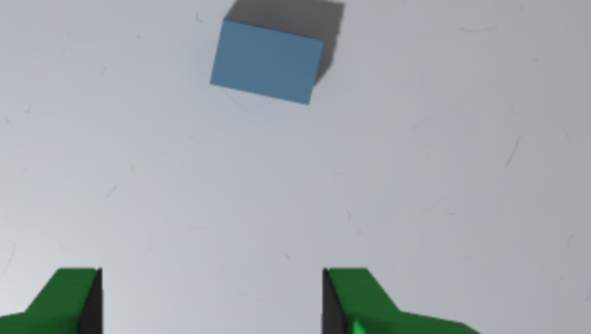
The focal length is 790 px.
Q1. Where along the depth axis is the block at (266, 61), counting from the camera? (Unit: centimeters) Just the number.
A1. 36.0

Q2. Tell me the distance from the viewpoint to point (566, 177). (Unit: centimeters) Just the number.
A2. 40.7

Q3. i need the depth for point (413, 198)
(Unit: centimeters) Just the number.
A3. 40.4

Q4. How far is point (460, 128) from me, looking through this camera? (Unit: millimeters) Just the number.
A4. 398

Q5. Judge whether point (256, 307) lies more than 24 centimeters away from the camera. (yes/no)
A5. yes

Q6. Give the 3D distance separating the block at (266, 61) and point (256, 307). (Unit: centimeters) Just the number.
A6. 13.1

